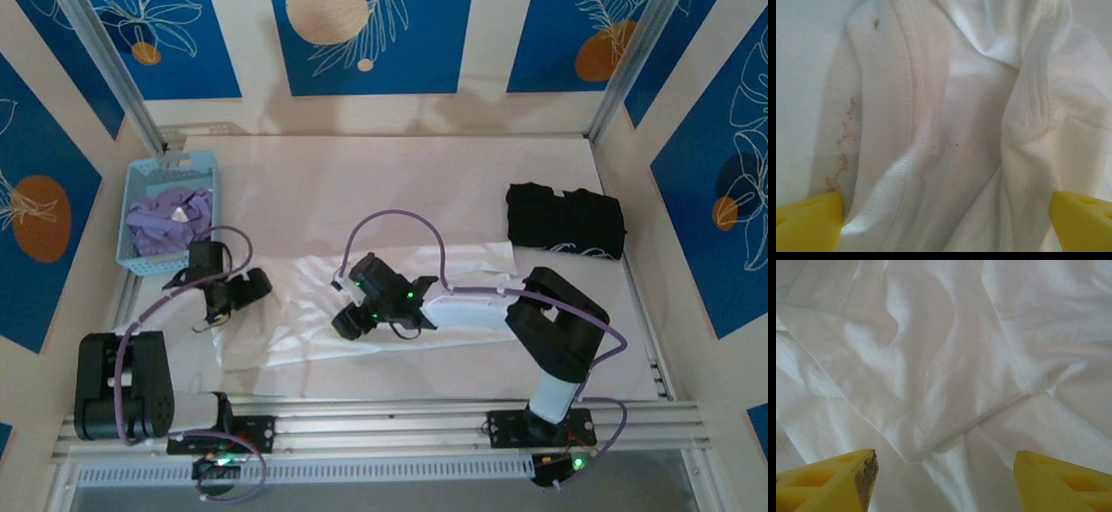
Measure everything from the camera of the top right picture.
(1) From the tips of the fingers, how far is it to the inside-out t-shirt at (959,105)? In meters, please.
Solution: That's about 0.046m.
(2) In camera terms, does the TCP go up or down to point at the shirt at (949,131)?
Solution: Up, toward the shirt at (949,131).
(3) how far till the fingertips are even with the shirt at (949,131)
In meters, please.
Solution: 0.020m in the pointing direction.
